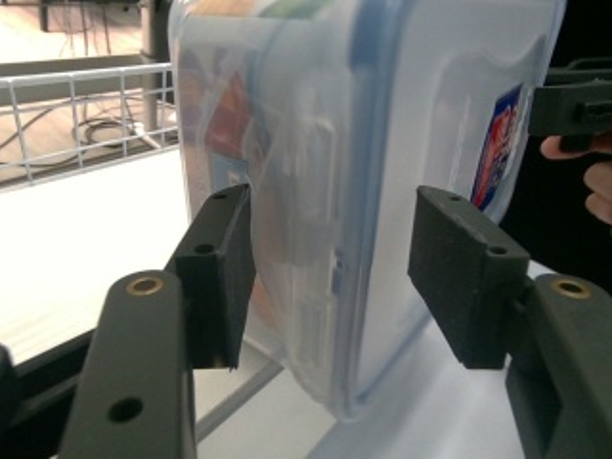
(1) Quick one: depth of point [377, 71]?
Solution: About 10.3cm
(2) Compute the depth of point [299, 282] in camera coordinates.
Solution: About 15.2cm
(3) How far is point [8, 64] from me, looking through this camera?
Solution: About 131.6cm
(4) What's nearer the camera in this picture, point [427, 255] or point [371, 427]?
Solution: Point [427, 255]
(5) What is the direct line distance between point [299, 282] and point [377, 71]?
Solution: About 7.9cm
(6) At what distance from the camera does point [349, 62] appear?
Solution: About 10.2cm
